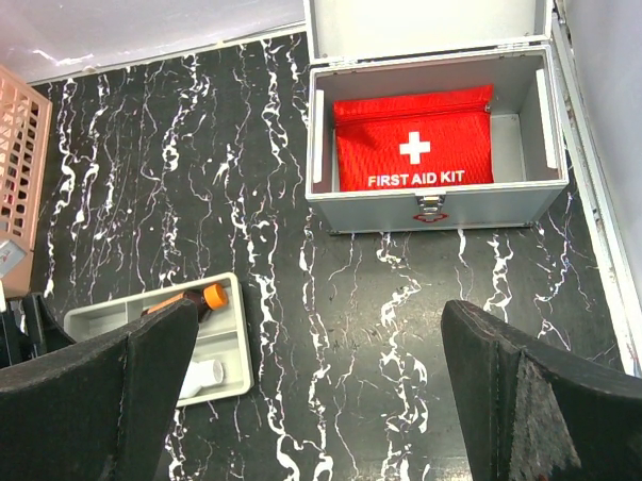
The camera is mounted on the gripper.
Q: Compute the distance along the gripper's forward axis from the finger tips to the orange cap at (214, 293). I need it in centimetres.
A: Around 20.9 cm forward.
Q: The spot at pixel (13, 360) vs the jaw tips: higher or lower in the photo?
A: In the photo, the spot at pixel (13, 360) appears lower than the jaw tips.
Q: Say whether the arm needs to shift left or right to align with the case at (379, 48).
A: Easy: right.
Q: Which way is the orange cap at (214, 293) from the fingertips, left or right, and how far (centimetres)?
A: Maybe 14.1 cm to the left.
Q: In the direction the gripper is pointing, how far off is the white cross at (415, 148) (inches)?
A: About 13.1 in along the axis.
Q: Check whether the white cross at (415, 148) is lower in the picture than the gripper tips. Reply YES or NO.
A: NO.
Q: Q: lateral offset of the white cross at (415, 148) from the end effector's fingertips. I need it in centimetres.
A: Something like 10.2 cm to the right.
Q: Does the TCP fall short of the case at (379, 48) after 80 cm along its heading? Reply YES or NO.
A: NO
